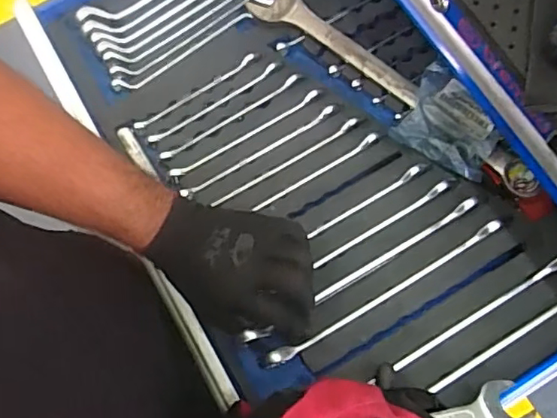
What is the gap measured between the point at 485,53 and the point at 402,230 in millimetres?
177

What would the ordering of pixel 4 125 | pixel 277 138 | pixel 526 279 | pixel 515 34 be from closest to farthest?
pixel 4 125, pixel 515 34, pixel 526 279, pixel 277 138

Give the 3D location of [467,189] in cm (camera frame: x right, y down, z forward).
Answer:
(18.4, -1.9, 53.4)

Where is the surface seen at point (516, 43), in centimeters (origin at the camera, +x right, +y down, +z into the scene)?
(17.8, -12.3, 41.0)

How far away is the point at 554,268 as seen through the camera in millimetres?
498

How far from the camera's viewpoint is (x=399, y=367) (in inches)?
19.23

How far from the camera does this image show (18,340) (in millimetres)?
273

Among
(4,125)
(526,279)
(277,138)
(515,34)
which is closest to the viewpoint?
(4,125)

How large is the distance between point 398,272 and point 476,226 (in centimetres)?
8.9

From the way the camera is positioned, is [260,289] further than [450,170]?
No

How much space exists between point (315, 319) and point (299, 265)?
0.081 m

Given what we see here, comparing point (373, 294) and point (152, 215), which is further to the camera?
point (373, 294)

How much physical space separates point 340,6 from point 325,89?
0.107 meters

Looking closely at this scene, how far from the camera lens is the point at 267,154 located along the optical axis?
1.872ft

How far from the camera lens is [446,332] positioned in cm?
49.9

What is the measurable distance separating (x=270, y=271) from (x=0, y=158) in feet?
0.666

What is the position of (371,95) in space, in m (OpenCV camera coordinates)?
(0.098, -0.119, 0.584)

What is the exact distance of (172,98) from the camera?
60.0cm

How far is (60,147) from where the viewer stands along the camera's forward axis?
39.4cm

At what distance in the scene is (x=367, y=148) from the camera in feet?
1.836

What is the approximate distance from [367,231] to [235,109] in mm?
190

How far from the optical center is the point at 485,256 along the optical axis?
0.518m
